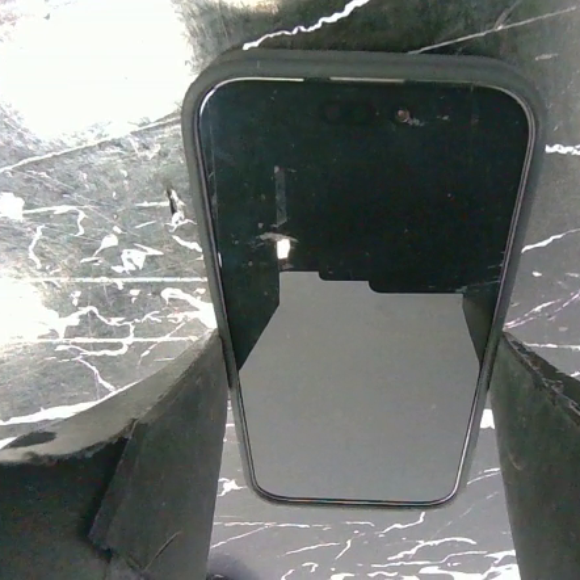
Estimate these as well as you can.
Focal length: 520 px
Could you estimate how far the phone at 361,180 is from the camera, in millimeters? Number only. 111
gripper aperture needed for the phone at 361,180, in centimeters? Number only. 7.4
